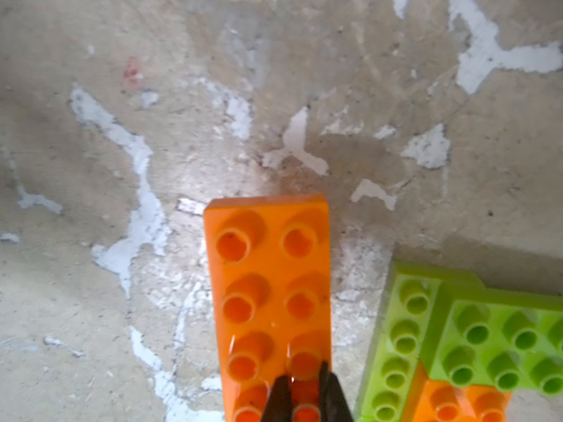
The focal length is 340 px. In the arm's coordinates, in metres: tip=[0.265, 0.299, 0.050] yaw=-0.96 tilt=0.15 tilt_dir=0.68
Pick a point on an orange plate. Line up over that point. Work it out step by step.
Orange plate: pixel (269, 250)
Spot straight below the gripper: (304, 394)
Offset right in the image ≈ -0.009 m
Offset up in the image ≈ 0.039 m
Image right, in the arm's axes = (cos(yaw), sin(yaw)) = (cos(-0.96), sin(-0.96)) = (0.574, -0.819)
Image up, in the arm's axes = (-sin(yaw), cos(yaw)) = (0.819, 0.574)
Move = offset right × image right + offset up × image up = -0.009 × (0.574, -0.819) + 0.039 × (0.819, 0.574) = (0.027, 0.030) m
Target = tip + move = (0.265, 0.299) + (0.027, 0.030) = (0.292, 0.329) m
Length of the move = √(0.027² + 0.030²) = 0.040 m
Lined up to begin with (within 0.02 m)? 0.040 ≥ 0.02, so no
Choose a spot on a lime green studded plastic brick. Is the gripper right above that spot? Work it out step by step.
Lime green studded plastic brick: pixel (508, 341)
Spot straight below the gripper: (304, 394)
Offset right in the image ≈ 0.066 m
Offset up in the image ≈ 0.002 m
Image right, in the arm's axes = (cos(yaw), sin(yaw)) = (cos(-0.96), sin(-0.96)) = (0.574, -0.819)
Image up, in the arm's axes = (-sin(yaw), cos(yaw)) = (0.819, 0.574)
Move = offset right × image right + offset up × image up = 0.066 × (0.574, -0.819) + 0.002 × (0.819, 0.574) = (0.040, -0.053) m
Target = tip + move = (0.265, 0.299) + (0.040, -0.053) = (0.305, 0.246) m
Length of the move = √(0.040² + (-0.053)²) = 0.066 m
Lined up (within 0.02 m)? 0.066 ≥ 0.02, so no
